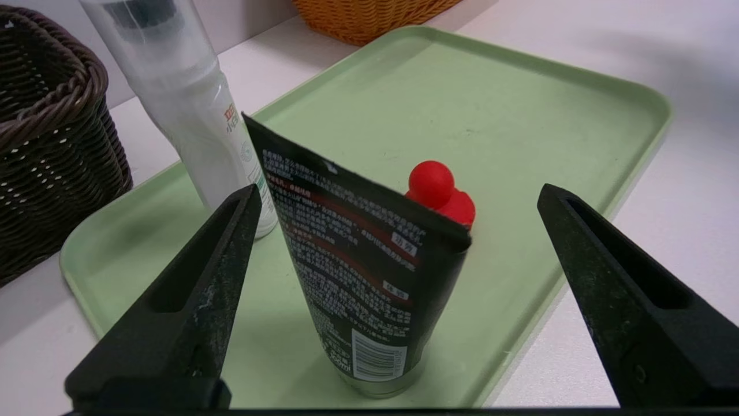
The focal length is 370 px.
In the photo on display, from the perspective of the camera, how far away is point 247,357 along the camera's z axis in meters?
0.19

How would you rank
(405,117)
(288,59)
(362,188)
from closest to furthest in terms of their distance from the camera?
1. (362,188)
2. (405,117)
3. (288,59)

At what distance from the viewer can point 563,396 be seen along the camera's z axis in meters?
0.17

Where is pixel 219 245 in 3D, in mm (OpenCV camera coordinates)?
(-36, 10, 91)

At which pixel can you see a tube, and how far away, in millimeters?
(346,247), 110 millimeters

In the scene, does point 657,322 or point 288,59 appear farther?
point 288,59

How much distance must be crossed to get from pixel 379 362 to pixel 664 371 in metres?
0.09

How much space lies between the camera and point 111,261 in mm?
244

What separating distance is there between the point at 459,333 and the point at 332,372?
0.07 metres

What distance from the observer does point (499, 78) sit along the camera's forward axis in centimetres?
33.1

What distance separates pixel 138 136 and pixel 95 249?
0.447 ft

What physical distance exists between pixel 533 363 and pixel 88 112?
271mm

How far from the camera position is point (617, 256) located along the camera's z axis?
0.09 m

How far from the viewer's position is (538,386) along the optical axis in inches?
6.84

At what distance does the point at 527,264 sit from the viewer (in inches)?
8.38

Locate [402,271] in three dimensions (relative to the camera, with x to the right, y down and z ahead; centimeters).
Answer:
(1.0, 1.7, 9.8)

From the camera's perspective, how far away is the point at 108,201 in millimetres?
268

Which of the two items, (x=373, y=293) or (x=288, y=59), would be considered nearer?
(x=373, y=293)
